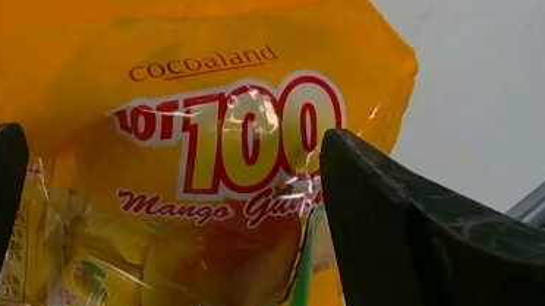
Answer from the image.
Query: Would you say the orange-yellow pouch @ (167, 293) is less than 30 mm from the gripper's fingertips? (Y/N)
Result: N.
